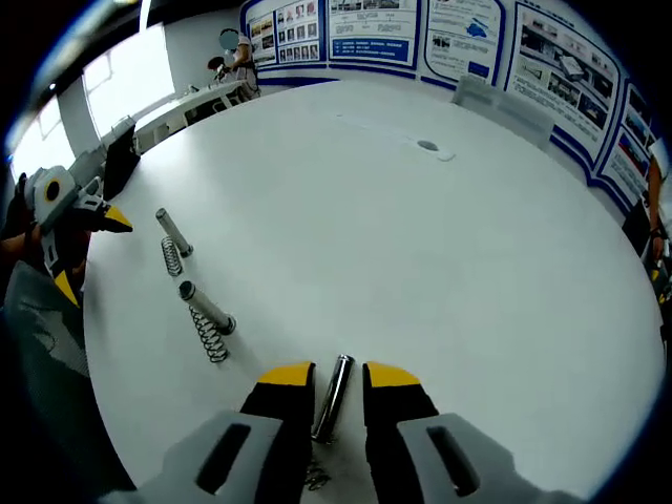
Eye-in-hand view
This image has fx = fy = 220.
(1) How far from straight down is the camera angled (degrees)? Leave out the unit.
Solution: 38
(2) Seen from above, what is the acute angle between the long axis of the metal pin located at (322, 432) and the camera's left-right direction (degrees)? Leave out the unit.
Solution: 74
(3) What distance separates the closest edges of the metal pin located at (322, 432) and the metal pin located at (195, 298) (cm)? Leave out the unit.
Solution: 7.9
